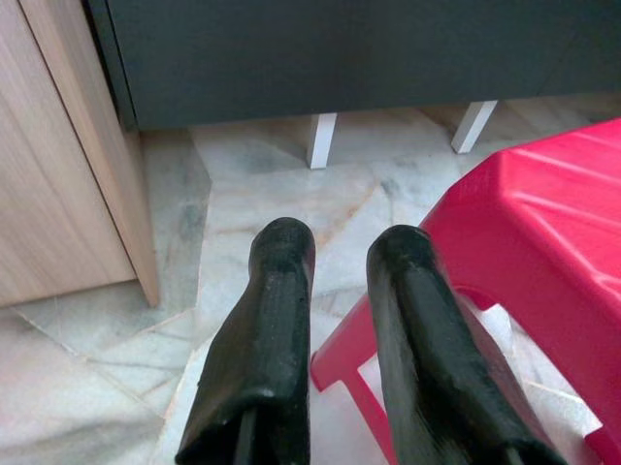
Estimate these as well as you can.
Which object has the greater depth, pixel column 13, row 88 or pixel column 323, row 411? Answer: Pixel column 323, row 411.
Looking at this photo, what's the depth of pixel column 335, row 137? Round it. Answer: 0.97 m.
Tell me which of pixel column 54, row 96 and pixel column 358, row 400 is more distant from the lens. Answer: Pixel column 358, row 400.
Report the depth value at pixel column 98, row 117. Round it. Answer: 0.39 m.
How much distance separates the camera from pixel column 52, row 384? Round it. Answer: 0.55 m.
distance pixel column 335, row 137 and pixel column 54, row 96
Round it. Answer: 0.71 m.
